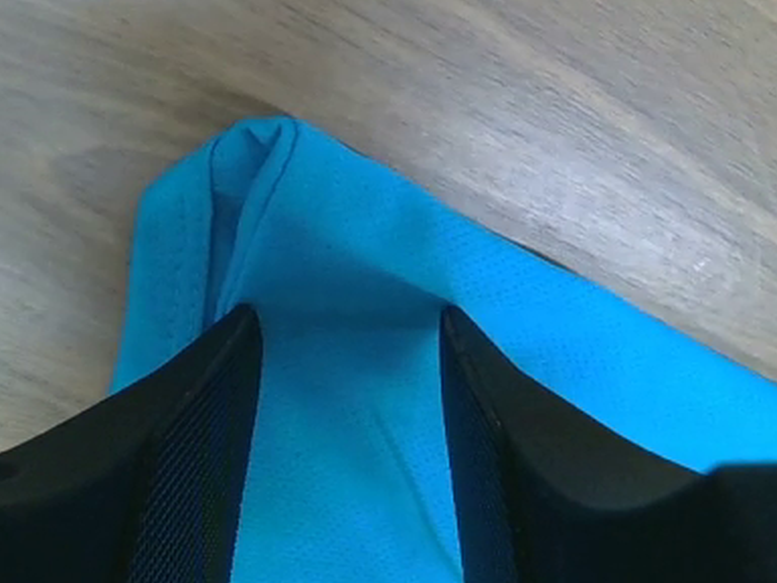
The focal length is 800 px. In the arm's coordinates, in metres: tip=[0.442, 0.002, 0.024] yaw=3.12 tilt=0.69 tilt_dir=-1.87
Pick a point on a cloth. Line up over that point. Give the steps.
Cloth: at (276, 217)
Going straight down, the gripper lands at: (339, 318)
Error right in the picture ~ -0.011 m
Error up in the picture ~ 0.021 m
Picture right, in the arm's axes = (cos(yaw), sin(yaw)) = (cos(3.12), sin(3.12)) = (-1.000, 0.022)
Picture up, in the arm's axes = (-sin(yaw), cos(yaw)) = (-0.022, -1.000)
Move = error right * picture right + error up * picture up = -0.011 * (-1.000, 0.022) + 0.021 * (-0.022, -1.000) = (0.011, -0.021) m
Target = tip + move = (0.442, 0.002) + (0.011, -0.021) = (0.453, -0.019) m
Distance to move = sqrt(0.011**2 + (-0.021)**2) = 0.024 m
Lined up already (within 0.02 m)? 0.024 >= 0.02, so no
